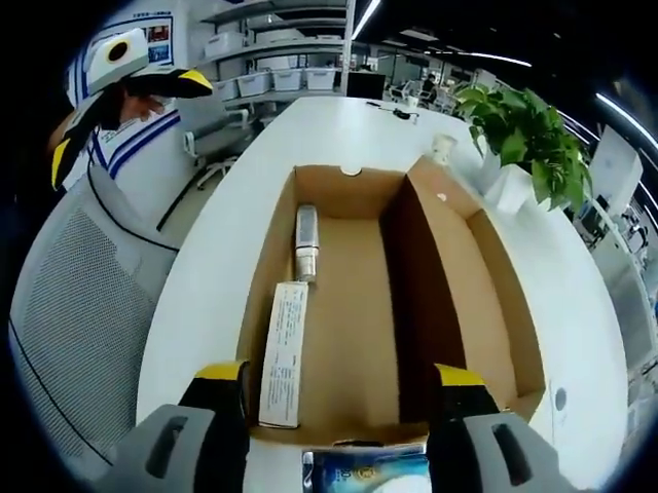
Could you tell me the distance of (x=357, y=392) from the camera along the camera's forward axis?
0.183 m

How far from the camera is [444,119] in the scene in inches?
39.57

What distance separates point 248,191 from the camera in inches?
14.50

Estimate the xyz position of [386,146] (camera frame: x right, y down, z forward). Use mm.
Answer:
(134, -338, 542)

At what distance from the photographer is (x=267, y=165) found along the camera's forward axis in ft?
1.416

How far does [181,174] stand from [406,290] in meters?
2.144

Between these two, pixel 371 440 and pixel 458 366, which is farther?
pixel 458 366

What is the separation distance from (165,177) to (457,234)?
203.4cm

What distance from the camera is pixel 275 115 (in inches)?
73.76

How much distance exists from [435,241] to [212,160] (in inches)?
90.34

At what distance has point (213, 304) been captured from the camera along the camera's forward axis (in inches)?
9.01

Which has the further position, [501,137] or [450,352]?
[501,137]

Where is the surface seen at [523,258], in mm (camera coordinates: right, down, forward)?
(367, -13, 316)

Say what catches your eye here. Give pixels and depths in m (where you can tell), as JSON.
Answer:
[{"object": "white table", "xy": [206, 277], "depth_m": 0.250}, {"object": "open shoe box", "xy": [386, 308], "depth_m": 0.241}, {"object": "silver tube", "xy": [305, 241], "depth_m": 0.257}, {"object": "long white carton", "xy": [282, 352], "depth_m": 0.144}, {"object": "blue soft pack", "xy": [365, 470]}, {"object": "potted plant", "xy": [529, 139]}]

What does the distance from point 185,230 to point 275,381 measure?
1.685 meters

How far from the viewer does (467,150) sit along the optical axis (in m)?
0.647

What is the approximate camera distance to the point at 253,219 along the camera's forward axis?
0.322m
